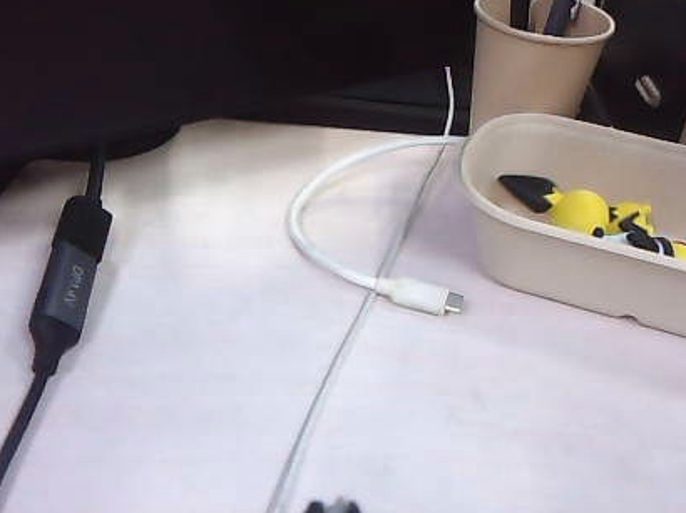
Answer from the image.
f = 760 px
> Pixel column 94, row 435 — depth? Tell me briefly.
Approximately 27.6 centimetres.
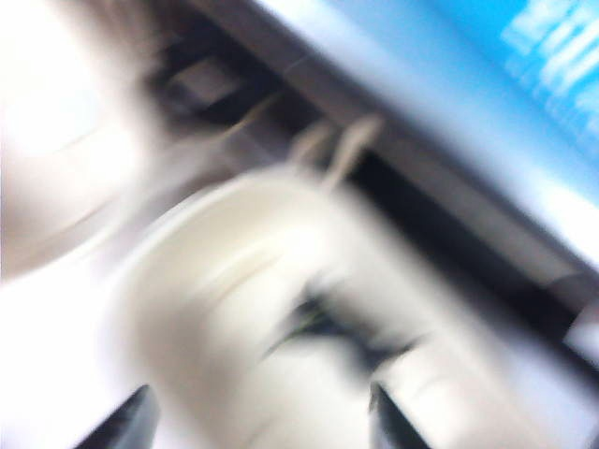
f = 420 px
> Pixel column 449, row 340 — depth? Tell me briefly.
Approximately 18.6 centimetres.
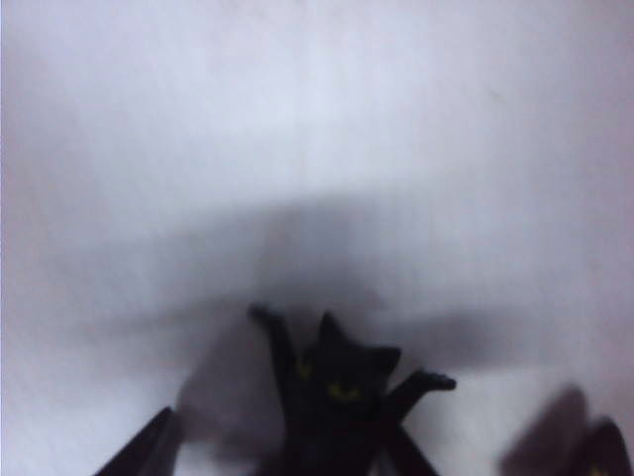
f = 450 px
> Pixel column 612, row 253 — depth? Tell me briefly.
Approximately 10.3 centimetres.
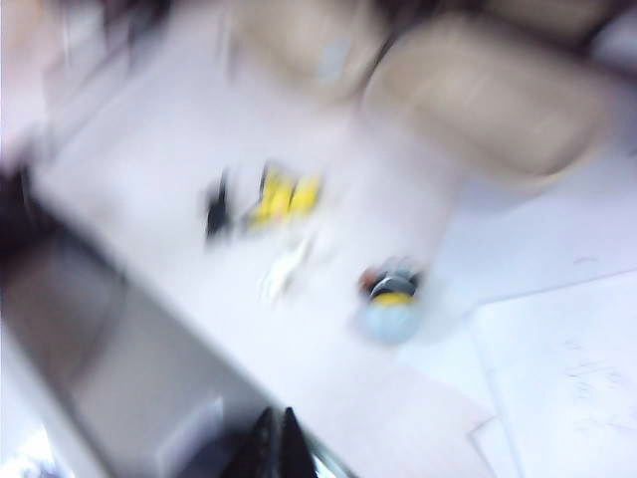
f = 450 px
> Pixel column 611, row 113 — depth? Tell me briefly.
Approximately 32.5 centimetres.
